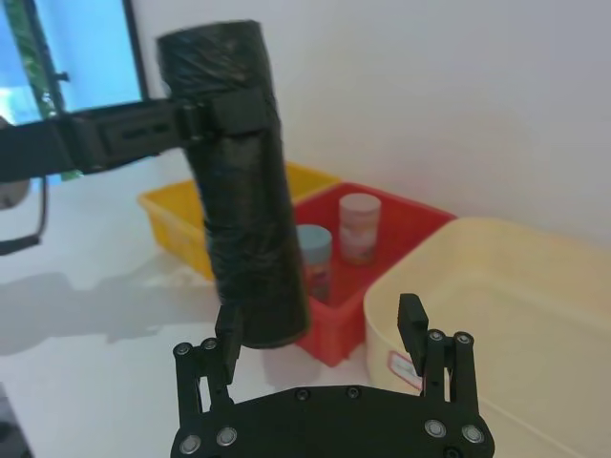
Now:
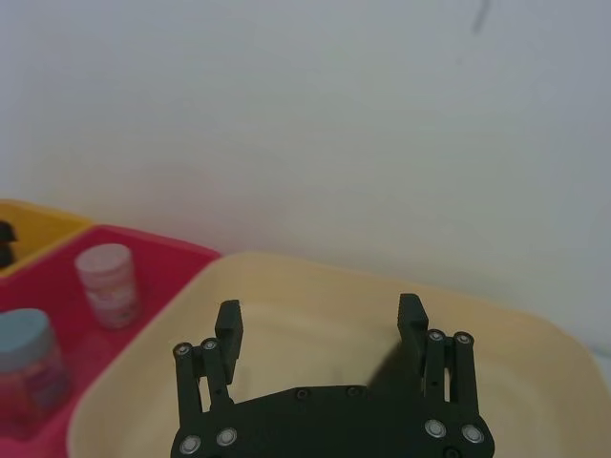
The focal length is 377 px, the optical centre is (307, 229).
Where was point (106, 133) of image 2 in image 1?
[361, 107]
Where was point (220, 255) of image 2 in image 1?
[455, 217]
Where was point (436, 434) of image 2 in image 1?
on the gripper
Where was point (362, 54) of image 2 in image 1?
out of view
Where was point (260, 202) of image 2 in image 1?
[497, 177]
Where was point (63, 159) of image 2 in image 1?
[318, 129]
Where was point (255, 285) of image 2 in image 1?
[484, 251]
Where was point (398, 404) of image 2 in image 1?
on the gripper
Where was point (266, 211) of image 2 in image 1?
[502, 186]
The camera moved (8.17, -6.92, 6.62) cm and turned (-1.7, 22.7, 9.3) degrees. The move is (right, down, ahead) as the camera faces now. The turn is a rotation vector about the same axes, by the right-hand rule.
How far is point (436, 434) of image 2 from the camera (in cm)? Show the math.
In image 1: it moves with the camera, so can't triangulate
Depth ≈ 9.9 cm
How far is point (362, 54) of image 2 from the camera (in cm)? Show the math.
In image 1: out of view, so can't triangulate
Depth ≈ 32.9 cm
